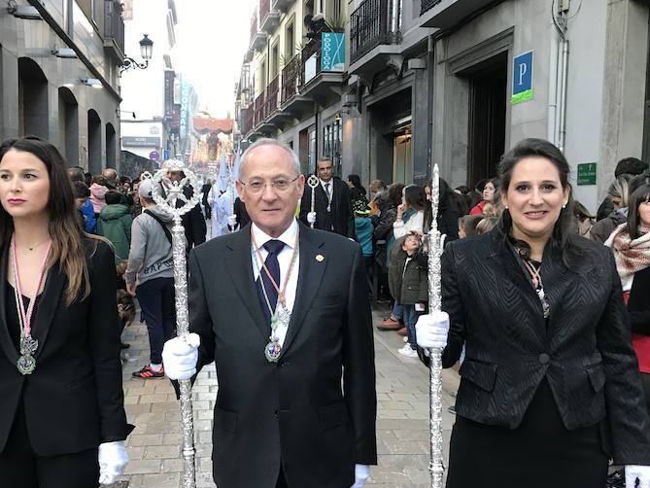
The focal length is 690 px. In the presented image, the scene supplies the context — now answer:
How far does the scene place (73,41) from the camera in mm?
17655

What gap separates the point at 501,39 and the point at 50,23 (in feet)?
31.5

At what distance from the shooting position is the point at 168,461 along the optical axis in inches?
193

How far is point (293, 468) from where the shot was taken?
7.61 ft

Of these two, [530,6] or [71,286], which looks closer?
[71,286]

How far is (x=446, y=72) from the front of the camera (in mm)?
13424

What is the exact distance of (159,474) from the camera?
15.3 ft

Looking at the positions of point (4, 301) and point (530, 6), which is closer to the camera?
point (4, 301)

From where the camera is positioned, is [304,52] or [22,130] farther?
[304,52]

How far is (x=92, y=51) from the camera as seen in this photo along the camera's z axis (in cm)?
2156

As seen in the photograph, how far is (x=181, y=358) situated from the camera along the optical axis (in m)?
2.38

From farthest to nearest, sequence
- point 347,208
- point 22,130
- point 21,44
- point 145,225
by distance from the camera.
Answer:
point 22,130
point 21,44
point 347,208
point 145,225

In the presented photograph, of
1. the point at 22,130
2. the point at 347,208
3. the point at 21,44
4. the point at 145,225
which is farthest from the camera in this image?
the point at 22,130

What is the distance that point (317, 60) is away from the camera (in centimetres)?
2101

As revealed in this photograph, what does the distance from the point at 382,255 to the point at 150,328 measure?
4.57 metres

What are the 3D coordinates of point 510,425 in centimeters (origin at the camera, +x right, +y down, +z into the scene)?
(67, 66, 254)

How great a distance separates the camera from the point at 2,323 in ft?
7.94

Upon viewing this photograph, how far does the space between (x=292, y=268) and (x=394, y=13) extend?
46.7 ft

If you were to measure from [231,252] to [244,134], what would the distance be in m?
42.0

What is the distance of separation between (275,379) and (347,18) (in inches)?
742

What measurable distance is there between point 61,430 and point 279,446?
0.79 m

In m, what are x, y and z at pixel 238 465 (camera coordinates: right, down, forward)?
(-0.30, 0.76, 2.35)

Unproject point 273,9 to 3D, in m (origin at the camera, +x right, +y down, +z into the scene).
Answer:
(-2.22, -10.00, 29.88)
